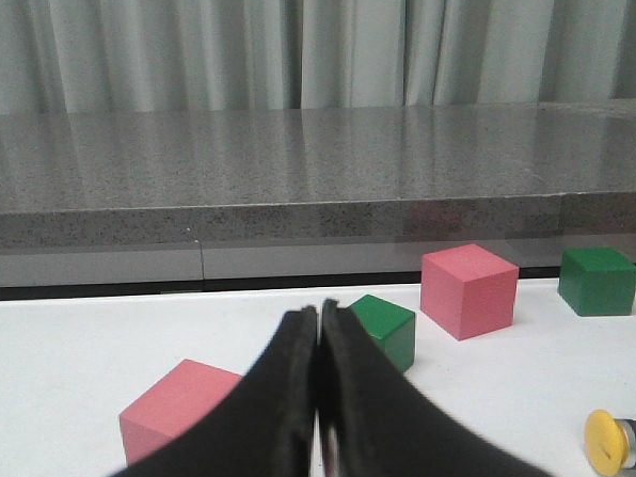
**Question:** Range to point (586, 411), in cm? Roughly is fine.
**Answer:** 39

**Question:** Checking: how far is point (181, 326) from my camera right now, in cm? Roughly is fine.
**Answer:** 50

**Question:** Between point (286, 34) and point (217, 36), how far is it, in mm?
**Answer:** 142

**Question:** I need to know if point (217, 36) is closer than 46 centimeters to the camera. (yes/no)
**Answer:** no

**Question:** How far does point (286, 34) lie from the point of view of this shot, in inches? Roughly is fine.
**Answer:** 43

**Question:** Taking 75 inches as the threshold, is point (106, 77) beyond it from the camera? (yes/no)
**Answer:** no

